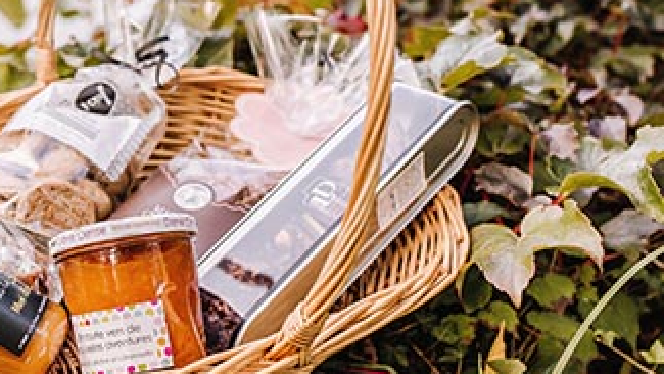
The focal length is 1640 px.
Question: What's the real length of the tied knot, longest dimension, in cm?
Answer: 6 centimeters.

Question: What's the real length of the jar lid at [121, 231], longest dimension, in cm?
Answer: 8 centimeters.

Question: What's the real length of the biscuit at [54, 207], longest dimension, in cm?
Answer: 5 centimeters.

